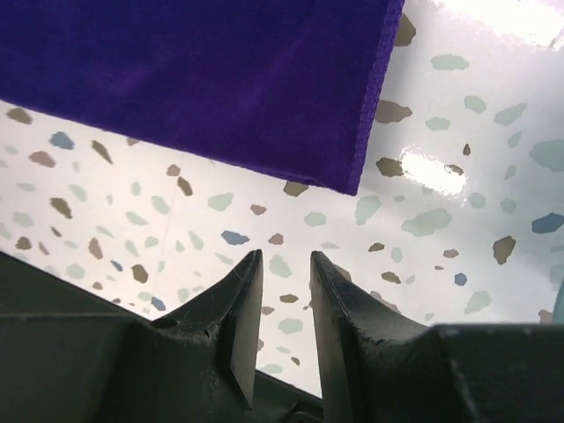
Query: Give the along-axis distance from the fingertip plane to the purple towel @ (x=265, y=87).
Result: 9 cm.
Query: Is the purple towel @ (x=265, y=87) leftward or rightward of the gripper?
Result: Left.
